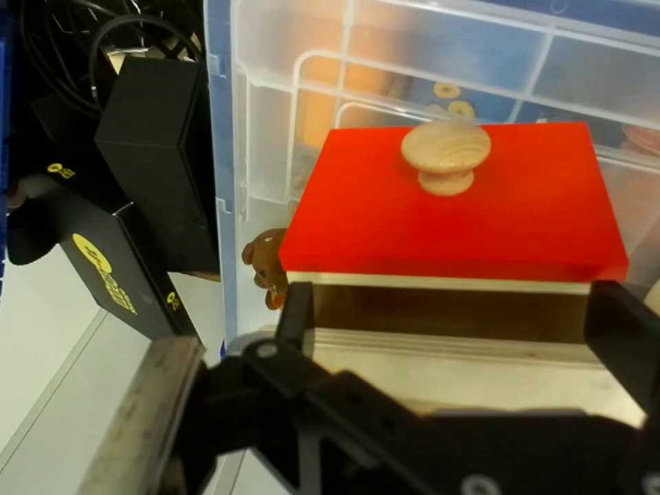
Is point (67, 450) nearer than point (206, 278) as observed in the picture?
No

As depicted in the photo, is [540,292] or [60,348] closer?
[540,292]

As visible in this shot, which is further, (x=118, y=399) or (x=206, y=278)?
(x=118, y=399)

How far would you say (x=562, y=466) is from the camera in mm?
81

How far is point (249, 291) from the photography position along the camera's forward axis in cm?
36.9

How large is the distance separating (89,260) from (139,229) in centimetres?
13.4

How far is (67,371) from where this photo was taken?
1174 mm

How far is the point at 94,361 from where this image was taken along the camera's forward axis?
1194 millimetres

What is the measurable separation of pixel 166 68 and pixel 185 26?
35mm

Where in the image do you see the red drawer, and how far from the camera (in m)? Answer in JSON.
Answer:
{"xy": [455, 224], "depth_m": 0.167}

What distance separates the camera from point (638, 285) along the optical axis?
280 millimetres

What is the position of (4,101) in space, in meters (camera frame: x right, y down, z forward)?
(-0.223, -0.101, 0.362)

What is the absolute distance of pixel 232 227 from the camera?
1.072ft

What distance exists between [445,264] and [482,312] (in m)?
0.03

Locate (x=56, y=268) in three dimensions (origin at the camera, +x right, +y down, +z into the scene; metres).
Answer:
(-0.560, 0.043, 1.077)

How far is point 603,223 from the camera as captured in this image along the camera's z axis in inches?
6.28

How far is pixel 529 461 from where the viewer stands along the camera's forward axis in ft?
0.27

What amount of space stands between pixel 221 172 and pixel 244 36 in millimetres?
87
